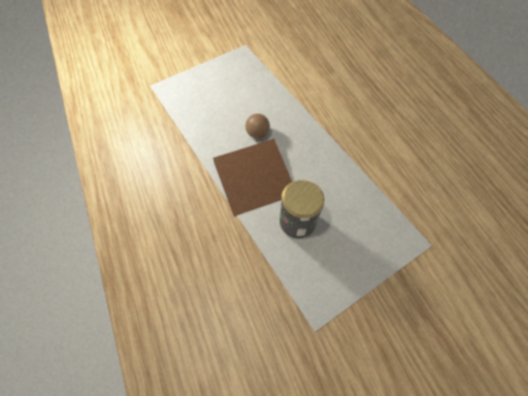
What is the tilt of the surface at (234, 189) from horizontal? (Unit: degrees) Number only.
10
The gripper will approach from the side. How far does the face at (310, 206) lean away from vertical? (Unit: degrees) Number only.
89
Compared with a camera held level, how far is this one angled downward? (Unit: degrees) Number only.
63
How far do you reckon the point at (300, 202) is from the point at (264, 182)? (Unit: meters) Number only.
0.154
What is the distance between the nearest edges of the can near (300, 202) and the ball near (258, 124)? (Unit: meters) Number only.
0.172
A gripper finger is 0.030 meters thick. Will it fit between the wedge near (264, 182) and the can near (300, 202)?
No
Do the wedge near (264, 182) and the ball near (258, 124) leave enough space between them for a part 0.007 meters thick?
Yes
